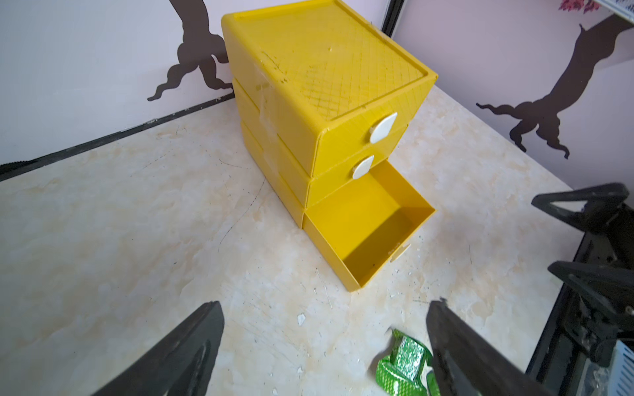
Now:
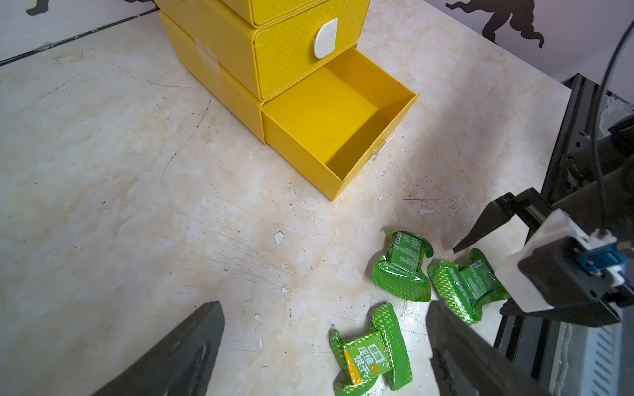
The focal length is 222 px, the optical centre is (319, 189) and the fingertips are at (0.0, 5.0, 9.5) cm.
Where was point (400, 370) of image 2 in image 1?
out of view
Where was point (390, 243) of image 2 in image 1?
[396, 344]
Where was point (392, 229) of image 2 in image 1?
[399, 330]
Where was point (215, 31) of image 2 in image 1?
[282, 159]
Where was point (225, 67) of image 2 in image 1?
[282, 177]
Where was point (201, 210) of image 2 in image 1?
[244, 282]
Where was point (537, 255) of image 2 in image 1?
out of view
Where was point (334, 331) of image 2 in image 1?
out of view
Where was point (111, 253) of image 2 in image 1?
[174, 309]
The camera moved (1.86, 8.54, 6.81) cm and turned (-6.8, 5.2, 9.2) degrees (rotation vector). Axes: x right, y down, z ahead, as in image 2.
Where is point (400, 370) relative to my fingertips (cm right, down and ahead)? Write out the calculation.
In image 1: out of view, so can't triangulate
Depth by eye: about 22.0 cm
Right of the camera: about 8.1 cm
Down from the camera: about 16.8 cm
Offset = (right, down, depth) - fingertips = (8.1, 16.8, 22.0) - (0.0, 5.0, 9.5) = (8.1, 11.8, 12.5) cm
Would the fingertips close on that exact spot? no
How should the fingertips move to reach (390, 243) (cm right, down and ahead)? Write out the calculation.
In image 1: (396, 344)
Lens distortion: small, but non-square pixels can throw off triangulation
Depth by eye: about 27.5 cm
Right of the camera: about 8.9 cm
Down from the camera: about 6.2 cm
Offset = (right, down, depth) - fingertips = (8.9, 6.2, 27.5) - (0.0, 5.0, 9.5) = (8.9, 1.2, 18.0) cm
Would the fingertips close on that exact spot? no
